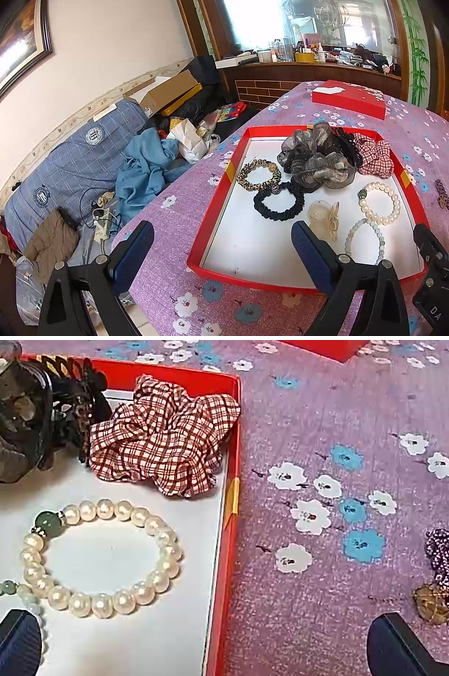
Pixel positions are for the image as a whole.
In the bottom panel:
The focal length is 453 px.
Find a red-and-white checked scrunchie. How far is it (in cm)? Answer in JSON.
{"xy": [169, 435], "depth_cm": 23.0}
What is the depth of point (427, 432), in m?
0.329
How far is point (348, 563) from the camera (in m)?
0.217
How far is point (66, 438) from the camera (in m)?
0.228
